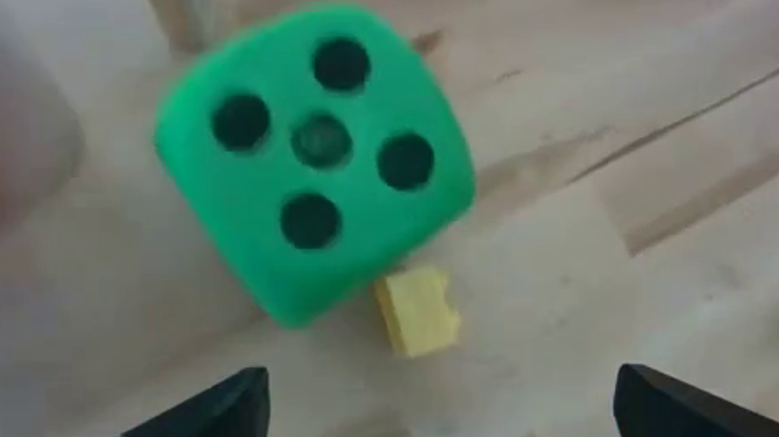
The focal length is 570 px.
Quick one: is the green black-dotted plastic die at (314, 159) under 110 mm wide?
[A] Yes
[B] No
[A]
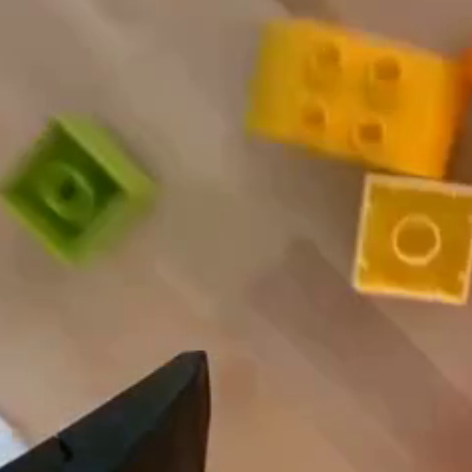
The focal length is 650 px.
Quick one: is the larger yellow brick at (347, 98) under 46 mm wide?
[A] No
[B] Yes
[B]
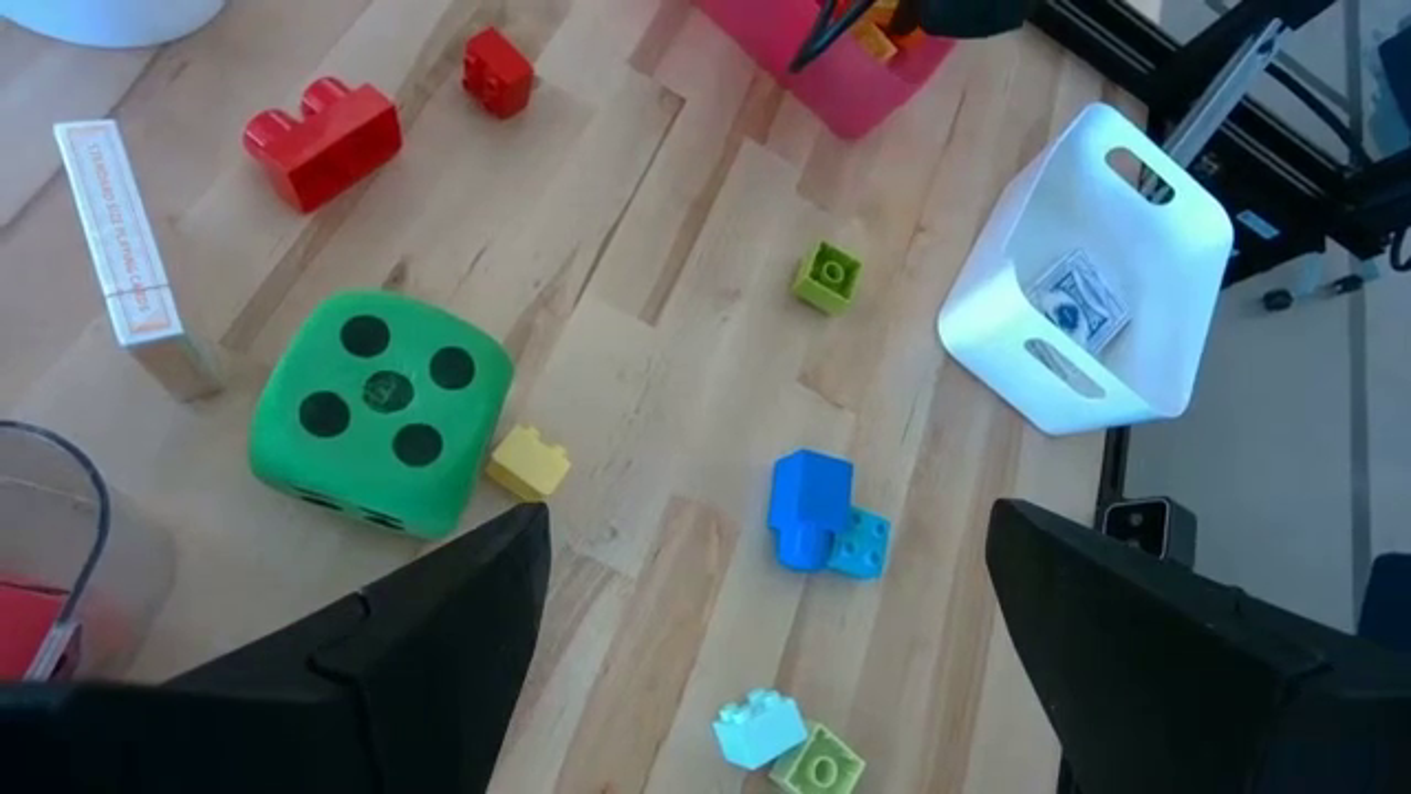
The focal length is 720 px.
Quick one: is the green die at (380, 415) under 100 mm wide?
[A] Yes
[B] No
[A]
